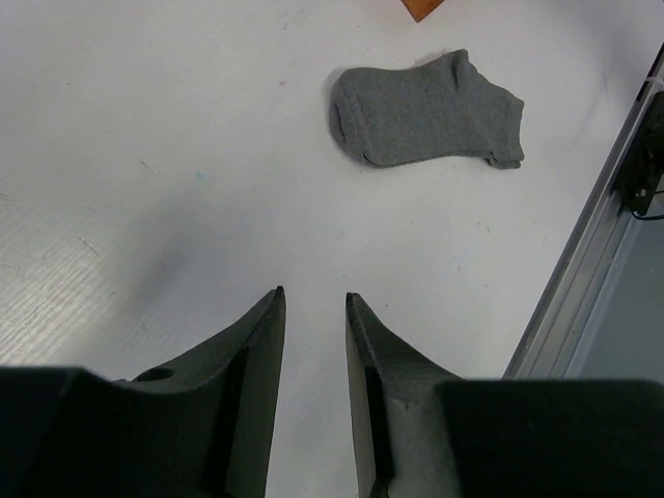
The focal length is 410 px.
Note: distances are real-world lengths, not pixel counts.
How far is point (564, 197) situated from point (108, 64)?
48.8 centimetres

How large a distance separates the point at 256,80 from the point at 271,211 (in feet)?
0.34

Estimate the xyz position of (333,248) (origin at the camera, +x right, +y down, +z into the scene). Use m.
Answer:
(0.003, -0.003, 0.340)

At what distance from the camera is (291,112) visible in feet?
1.08

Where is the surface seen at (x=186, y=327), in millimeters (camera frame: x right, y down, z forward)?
(-101, 53, 284)

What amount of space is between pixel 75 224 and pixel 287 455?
22.6 centimetres

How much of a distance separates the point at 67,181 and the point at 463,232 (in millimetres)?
338

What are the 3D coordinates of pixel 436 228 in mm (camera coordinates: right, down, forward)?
(102, -22, 392)

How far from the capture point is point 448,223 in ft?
1.31

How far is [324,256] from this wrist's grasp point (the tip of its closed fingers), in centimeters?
18.7

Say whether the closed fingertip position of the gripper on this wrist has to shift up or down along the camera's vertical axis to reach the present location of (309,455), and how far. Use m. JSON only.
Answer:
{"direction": "down", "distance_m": 0.145}

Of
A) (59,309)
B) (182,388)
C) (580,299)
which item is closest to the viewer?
(182,388)

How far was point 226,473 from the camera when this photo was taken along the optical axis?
0.232ft

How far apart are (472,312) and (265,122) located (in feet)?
0.88

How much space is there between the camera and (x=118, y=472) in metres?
0.04

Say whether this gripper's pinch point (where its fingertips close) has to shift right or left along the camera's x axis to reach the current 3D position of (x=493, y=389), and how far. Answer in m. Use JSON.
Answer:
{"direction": "right", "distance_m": 0.019}

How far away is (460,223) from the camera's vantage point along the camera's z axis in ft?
1.33

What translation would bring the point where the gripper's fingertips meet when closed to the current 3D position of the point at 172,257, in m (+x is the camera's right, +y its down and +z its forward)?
(-0.104, -0.013, 0.133)

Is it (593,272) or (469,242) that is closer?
(469,242)

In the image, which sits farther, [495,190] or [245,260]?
[495,190]

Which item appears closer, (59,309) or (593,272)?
(59,309)

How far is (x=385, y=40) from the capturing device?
0.38 m

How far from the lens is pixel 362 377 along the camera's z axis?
74mm

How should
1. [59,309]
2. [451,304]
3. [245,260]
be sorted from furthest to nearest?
[451,304] > [245,260] > [59,309]

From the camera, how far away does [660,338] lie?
57.2cm

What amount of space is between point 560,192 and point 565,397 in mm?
526

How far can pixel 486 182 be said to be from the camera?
42.6 cm
